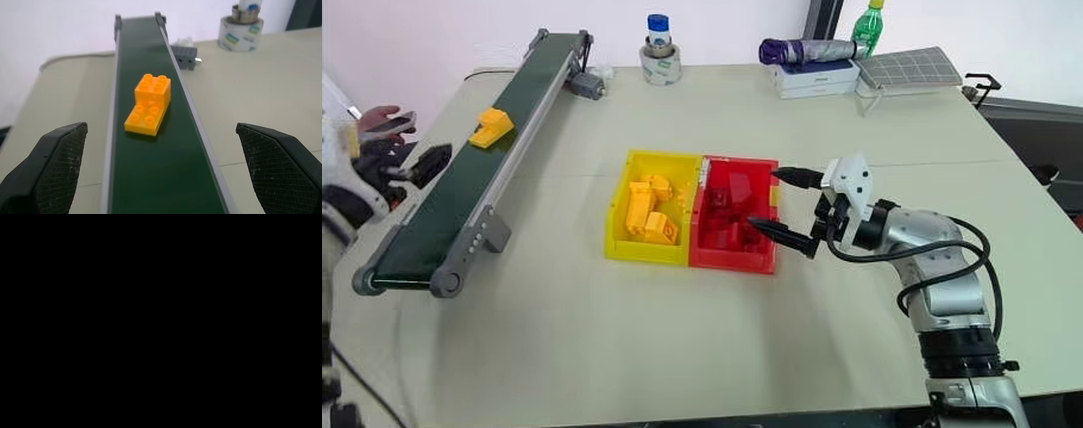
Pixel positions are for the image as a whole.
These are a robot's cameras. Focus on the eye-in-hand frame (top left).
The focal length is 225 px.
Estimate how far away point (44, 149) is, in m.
0.070
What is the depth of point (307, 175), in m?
0.061
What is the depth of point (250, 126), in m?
0.093
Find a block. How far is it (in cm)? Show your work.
Location: (149, 103)
Opposite edges: (135, 100), (167, 110)
Span in pixels = √((167 − 135)² + (110 − 100)²) = 34 px
True span ≈ 3.1 cm
Depth = focal length × true span ÷ span in pixels = 225 × 3.1 ÷ 34 = 20.5 cm
